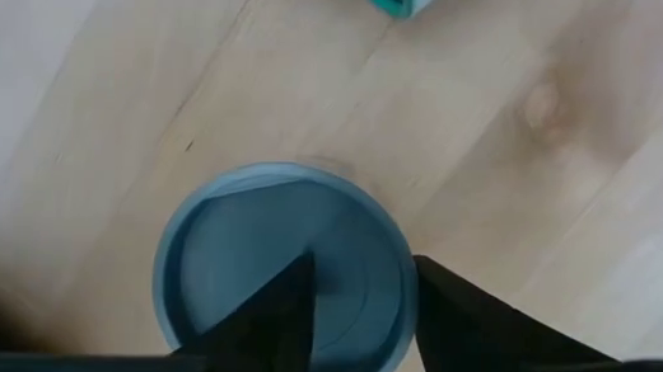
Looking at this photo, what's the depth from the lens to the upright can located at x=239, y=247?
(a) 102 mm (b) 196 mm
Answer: (a)
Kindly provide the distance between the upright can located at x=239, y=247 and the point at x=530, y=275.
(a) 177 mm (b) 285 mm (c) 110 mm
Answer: (c)
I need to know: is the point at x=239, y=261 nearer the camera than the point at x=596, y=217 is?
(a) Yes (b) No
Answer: (a)
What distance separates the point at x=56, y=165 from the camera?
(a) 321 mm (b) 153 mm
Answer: (b)
